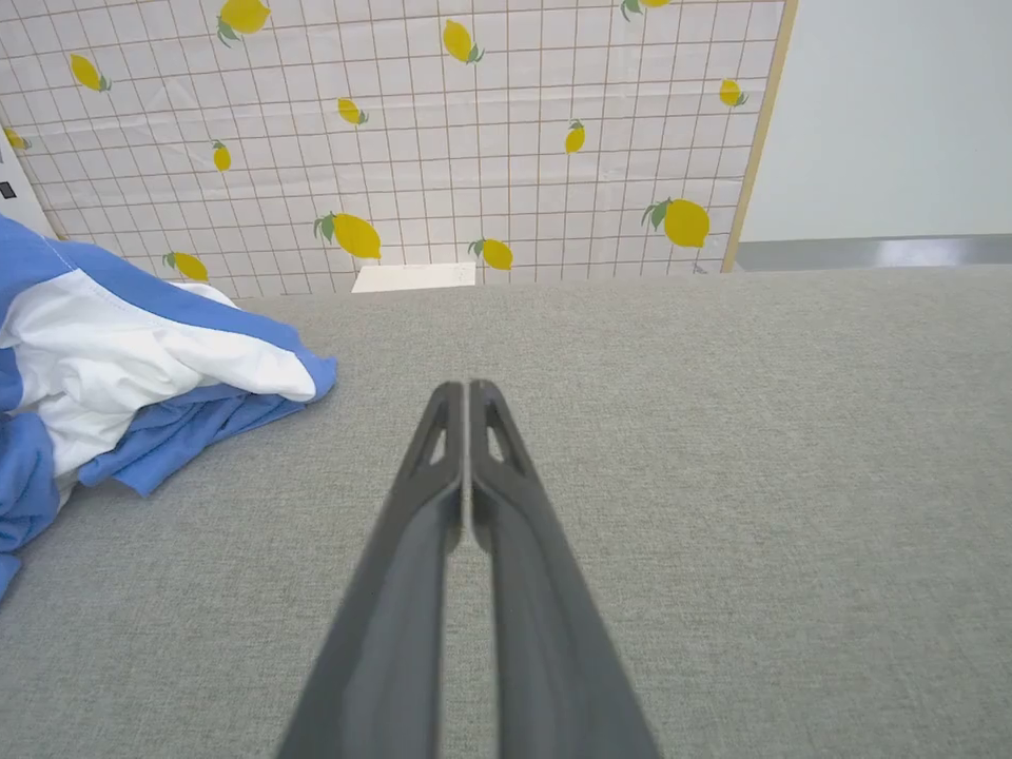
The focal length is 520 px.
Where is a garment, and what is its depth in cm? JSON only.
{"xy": [86, 367], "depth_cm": 24.5}
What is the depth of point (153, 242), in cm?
96.3
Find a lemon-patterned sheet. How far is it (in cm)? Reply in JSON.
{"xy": [278, 143], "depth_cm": 84.6}
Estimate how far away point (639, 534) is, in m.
0.234
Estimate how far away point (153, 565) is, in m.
0.245
